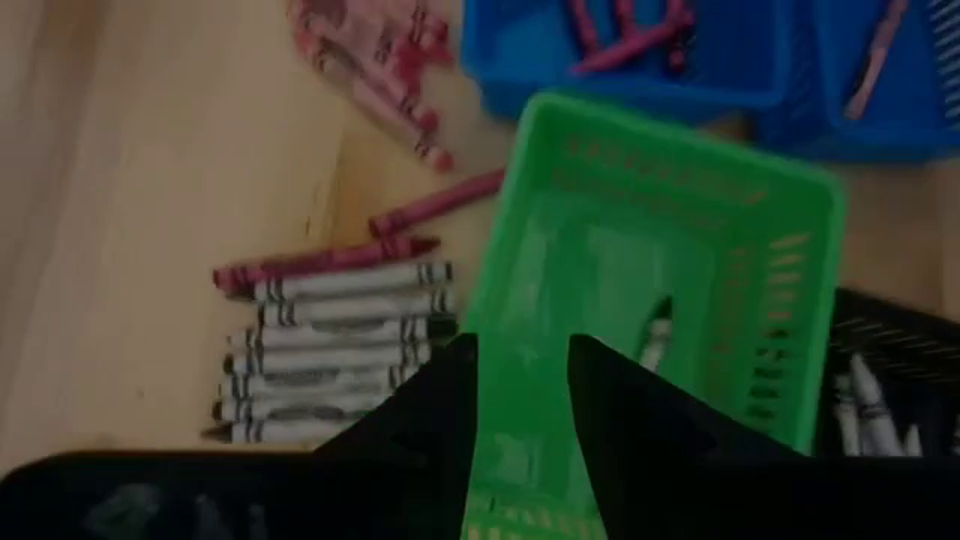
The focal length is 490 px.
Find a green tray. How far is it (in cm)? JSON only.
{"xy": [659, 257], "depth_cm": 20.8}
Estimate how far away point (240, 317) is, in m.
0.197
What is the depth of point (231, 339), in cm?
19.1
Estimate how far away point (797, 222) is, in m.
0.171
